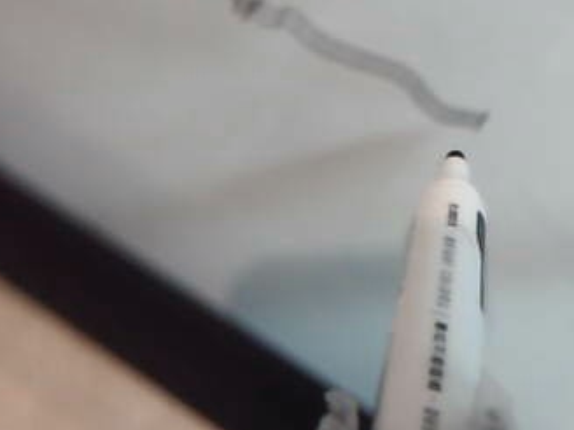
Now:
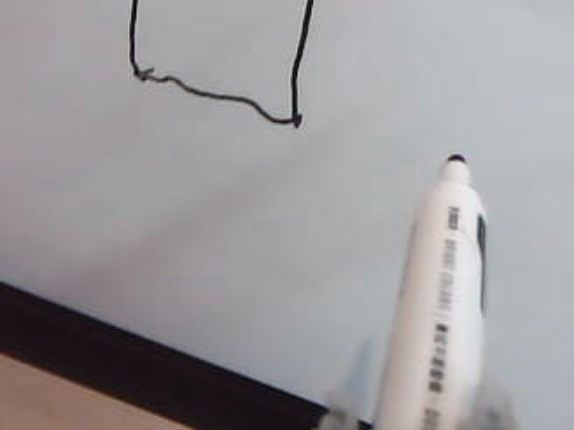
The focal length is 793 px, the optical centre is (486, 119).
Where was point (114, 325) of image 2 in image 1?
[205, 311]
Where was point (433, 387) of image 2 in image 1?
moved
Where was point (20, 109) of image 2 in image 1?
[88, 25]
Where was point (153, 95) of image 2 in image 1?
[259, 42]
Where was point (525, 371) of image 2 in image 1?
out of view
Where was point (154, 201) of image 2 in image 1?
[257, 184]
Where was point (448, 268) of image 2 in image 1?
moved
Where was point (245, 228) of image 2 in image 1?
[376, 249]
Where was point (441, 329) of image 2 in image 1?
moved
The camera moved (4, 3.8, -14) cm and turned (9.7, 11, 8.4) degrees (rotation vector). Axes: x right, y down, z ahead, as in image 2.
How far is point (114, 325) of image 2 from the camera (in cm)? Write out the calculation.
Match in image 1: (205, 311)
Lens distortion: small
With the camera's turn undone = (205, 311) rotated by (-9.7, -11, -8.4) degrees = (41, 546)
Disparity in y = 546 - 325 = 221 px
Pixels from centre = 546 - 119 = 427 px
Depth = (focal length × move down - pixels from centre × move ahead) / disparity = (793 × 3.8 - 427 × (-14)) / 221 = (3013.4 - (-5978)) / 221 = 8991.4 / 221 = 40.7 cm
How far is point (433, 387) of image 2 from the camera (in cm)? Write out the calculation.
Match in image 1: it moved, so can't triangulate
Depth by eye ≈ 10.1 cm
